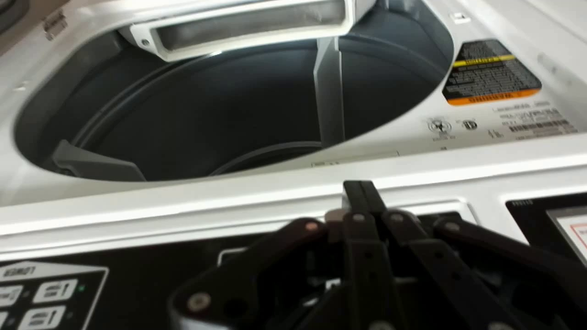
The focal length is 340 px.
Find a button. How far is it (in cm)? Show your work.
Position in the image: (55, 292)
Edge pixels: (36, 293), (74, 288)
Size in pixels = sqrt((74 - 36)^2 + (293 - 288)^2) = 38 px
Real size ≈ 2.3 cm
Depth = focal length * real size / size in pixels = 340 * 2.3 / 38 = 20.6 cm
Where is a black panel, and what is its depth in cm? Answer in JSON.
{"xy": [156, 270], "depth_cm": 19.2}
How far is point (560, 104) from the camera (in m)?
0.273
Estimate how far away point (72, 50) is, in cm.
49.6
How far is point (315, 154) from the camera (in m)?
0.270
